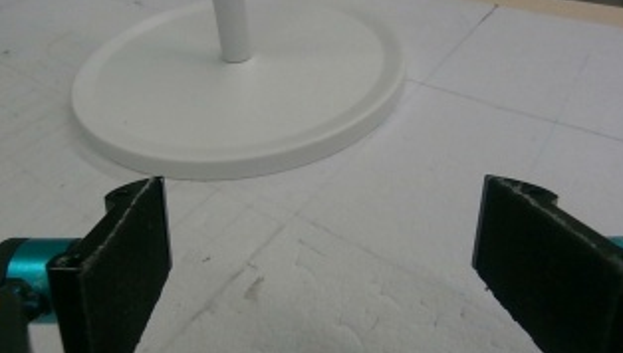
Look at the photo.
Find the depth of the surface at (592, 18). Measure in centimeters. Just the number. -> 31.6
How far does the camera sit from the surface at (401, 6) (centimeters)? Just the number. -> 34.9
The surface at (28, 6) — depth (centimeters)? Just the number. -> 40.9
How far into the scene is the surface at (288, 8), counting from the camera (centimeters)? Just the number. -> 32.2
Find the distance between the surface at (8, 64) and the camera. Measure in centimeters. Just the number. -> 31.4
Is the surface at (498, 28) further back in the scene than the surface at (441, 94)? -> yep
